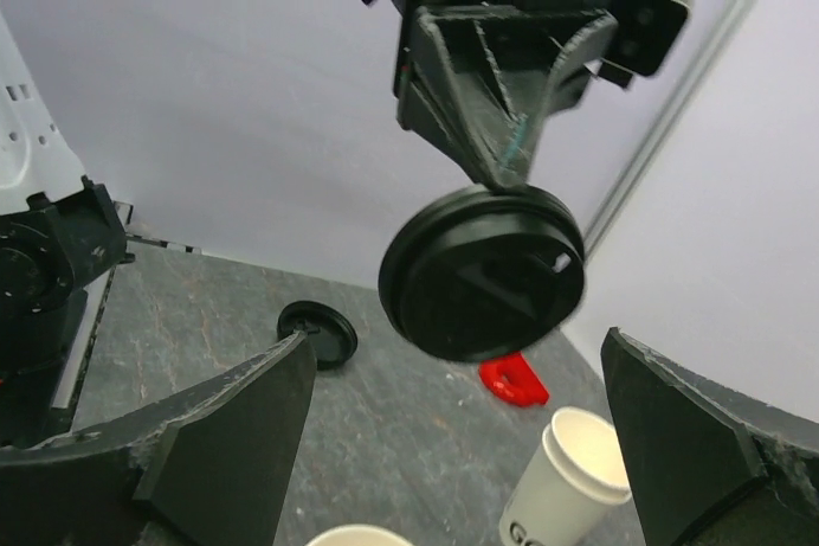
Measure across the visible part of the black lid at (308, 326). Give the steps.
Real span ≈ 9.1 cm
Edge pixels: (285, 308), (349, 357)
Apparent span = √((349 − 285)² + (357 − 308)²) = 81 px
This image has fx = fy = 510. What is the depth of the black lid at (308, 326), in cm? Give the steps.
Depth = focal length × real span / apparent span = 510 × 9.1 / 81 = 57.3 cm
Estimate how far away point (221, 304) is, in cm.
57.6
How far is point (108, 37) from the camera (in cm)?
55.7
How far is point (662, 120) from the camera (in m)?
0.877
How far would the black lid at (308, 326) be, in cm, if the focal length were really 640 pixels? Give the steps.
Depth = focal length × real span / apparent span = 640 × 9.1 / 81 = 71.9 cm
